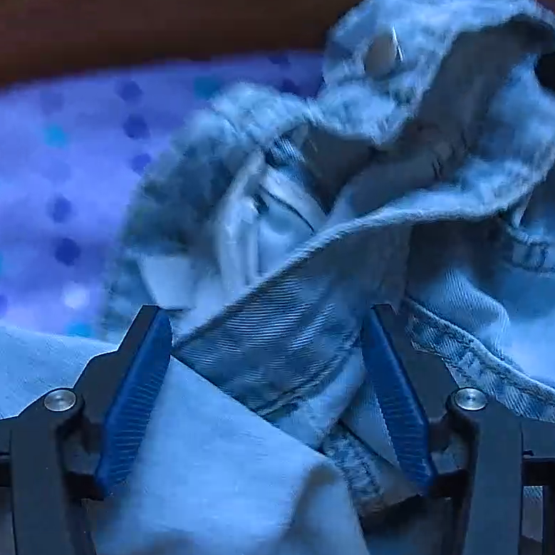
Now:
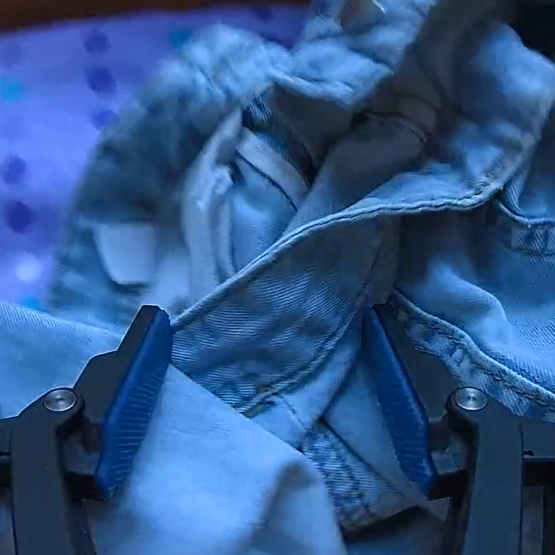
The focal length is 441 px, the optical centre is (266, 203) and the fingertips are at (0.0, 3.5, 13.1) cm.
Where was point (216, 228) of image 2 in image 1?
[244, 252]
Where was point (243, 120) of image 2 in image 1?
[266, 159]
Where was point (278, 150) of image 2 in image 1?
[297, 183]
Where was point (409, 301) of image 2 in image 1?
[422, 307]
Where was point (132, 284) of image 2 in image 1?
[174, 309]
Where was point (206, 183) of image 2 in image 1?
[235, 213]
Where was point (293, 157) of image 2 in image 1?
[311, 188]
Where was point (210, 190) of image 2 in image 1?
[238, 219]
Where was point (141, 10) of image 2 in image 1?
[168, 60]
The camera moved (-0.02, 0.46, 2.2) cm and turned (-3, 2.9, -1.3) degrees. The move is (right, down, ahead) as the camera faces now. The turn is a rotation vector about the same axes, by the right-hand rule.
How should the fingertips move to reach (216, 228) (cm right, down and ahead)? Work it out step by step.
Match in image 1: (244, 252)
Lens distortion: small
Without the rotation = (244, 252) rotated by (3, -2.9, 1.3) degrees = (221, 228)
Parallax in x = 221 - 216 = 5 px, too small to triangulate
Depth by eye ~ 11.1 cm
Right of the camera = (x - centre x) * depth / focal length = (216 - 266) * 11.1 / 441 = -1.3 cm
Down from the camera = (y - centre y) * depth / focal length = (228 - 203) * 11.1 / 441 = 0.6 cm
Offset = (right, down, depth) - fingertips = (-1.3, 0.6, 11.1) - (0.0, 3.5, 13.1) = (-1.3, -2.9, -2.0) cm
Between the fingers? no
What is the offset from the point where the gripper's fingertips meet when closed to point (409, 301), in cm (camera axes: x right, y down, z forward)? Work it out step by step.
Match in image 1: (422, 307)
Lens distortion: too large to triangulate
Depth by eye ~ 11.2 cm
Right of the camera ~ 3.8 cm
Down from the camera ~ 2.6 cm
Offset = (right, down, depth) - fingertips = (3.8, 2.6, 11.2) - (0.0, 3.5, 13.1) = (3.8, -0.9, -1.9) cm
Between the fingers? maybe
